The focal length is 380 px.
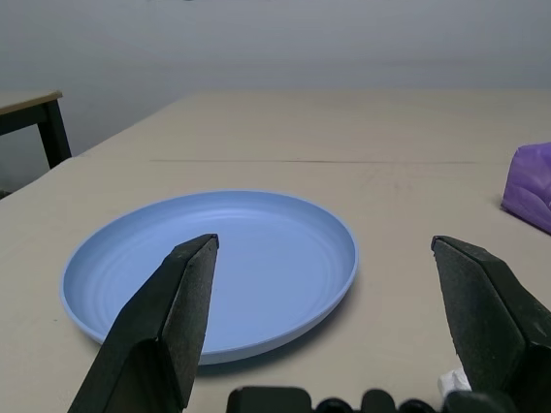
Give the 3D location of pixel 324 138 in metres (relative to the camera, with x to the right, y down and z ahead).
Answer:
(0.076, -0.106, 0.583)

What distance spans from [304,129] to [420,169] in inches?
9.48

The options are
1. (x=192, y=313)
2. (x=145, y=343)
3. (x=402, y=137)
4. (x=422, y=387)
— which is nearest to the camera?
(x=145, y=343)

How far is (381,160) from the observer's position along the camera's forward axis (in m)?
0.482

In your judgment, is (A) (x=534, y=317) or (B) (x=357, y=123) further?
(B) (x=357, y=123)

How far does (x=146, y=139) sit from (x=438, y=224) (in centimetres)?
47.2

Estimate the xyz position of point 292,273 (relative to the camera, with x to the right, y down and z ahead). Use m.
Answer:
(0.012, 0.046, 0.259)

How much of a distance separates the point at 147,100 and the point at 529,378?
1.633 m

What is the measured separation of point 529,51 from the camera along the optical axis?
1315 millimetres

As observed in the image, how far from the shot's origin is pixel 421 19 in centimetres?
130.7

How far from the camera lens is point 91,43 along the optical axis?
4.800 feet

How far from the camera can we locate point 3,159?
1.783 metres

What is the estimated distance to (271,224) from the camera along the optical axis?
12.51 inches

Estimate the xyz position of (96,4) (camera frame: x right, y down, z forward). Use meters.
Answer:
(-0.656, -0.743, 1.398)

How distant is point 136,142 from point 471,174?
48.6 cm

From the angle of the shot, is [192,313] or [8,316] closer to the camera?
[192,313]

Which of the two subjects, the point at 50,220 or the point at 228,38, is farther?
the point at 228,38

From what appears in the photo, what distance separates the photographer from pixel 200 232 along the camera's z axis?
1.043 ft

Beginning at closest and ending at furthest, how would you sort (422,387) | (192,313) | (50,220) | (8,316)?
(192,313) → (422,387) → (8,316) → (50,220)

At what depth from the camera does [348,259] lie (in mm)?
252

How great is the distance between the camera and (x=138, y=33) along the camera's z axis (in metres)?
1.428

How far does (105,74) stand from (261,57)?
626mm

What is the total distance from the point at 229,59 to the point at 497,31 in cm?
97.0
